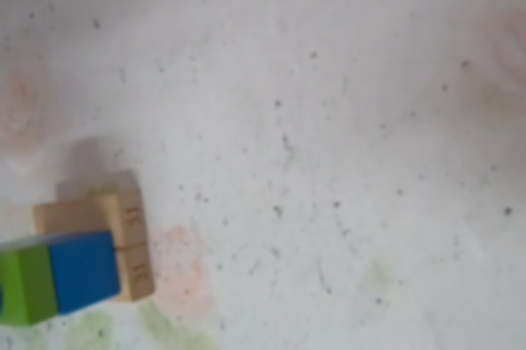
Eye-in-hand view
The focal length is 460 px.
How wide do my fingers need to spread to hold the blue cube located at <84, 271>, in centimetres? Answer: 2.8
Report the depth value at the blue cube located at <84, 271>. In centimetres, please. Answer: 21.1
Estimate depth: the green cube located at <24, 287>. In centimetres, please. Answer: 19.0
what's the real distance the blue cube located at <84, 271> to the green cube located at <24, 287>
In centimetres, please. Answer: 2.6
